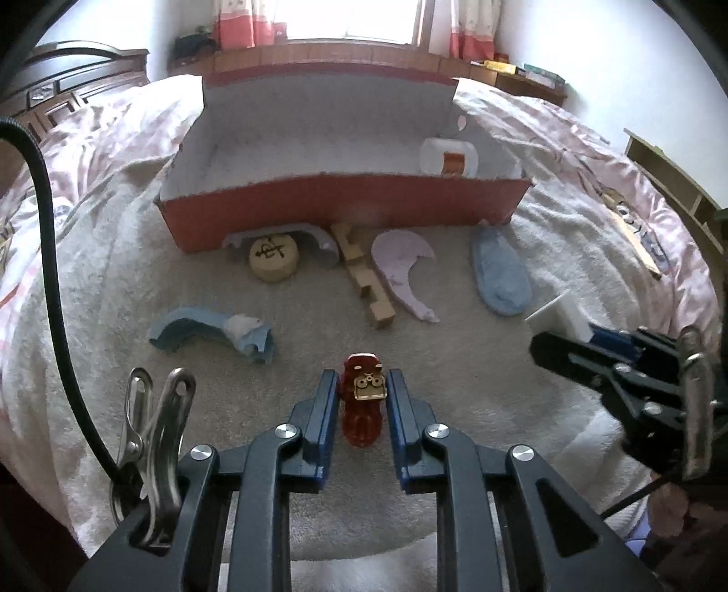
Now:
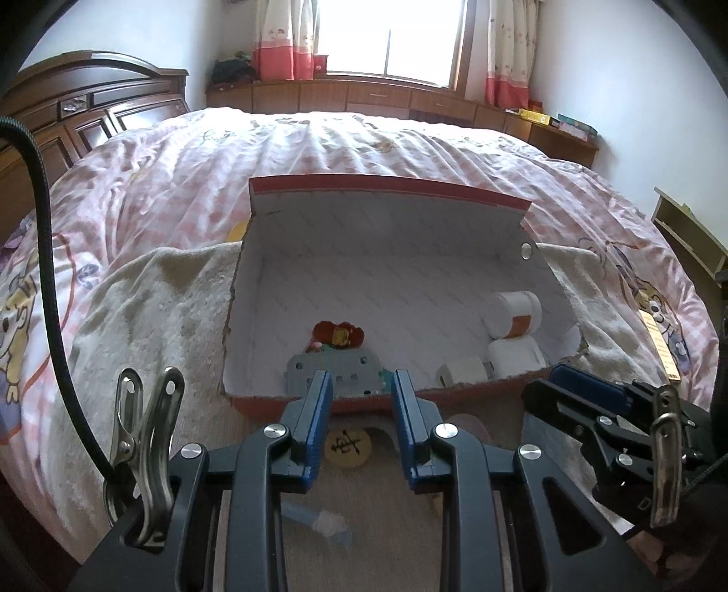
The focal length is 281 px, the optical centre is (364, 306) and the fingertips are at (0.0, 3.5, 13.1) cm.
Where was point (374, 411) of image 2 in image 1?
[304, 219]
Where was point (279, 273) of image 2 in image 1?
[229, 154]
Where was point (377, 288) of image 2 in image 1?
[316, 151]
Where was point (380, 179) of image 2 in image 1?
[313, 64]
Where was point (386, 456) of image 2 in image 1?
[316, 269]
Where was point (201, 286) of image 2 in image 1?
[159, 178]
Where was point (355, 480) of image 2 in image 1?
[281, 291]
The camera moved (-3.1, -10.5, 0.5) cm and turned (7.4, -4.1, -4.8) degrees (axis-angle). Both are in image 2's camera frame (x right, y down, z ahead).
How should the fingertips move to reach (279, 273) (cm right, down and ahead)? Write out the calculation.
Same point in image 1: (229, 154)
Lens distortion: too large to triangulate
Depth by eye ≈ 25.9 cm
Right of the camera ≈ -8.1 cm
Down from the camera ≈ -3.2 cm
Offset = (right, down, depth) - fingertips = (-8.1, -3.2, 25.9) - (0.0, 3.5, 13.1) = (-8.1, -6.7, 12.8) cm
Would closing now pinch that exact spot? no
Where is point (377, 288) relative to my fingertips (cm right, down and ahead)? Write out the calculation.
Same point in image 1: (316, 151)
Lens distortion: too large to triangulate
Depth by eye ≈ 26.0 cm
Right of the camera = (x - centre x) * depth / focal length = (377 - 364) * 26.0 / 281 = 1.2 cm
Down from the camera = (y - centre y) * depth / focal length = (288 - 306) * 26.0 / 281 = -1.7 cm
Offset = (right, down, depth) - fingertips = (1.2, -1.7, 26.0) - (0.0, 3.5, 13.1) = (1.2, -5.2, 12.9) cm
Would closing now pinch that exact spot? no
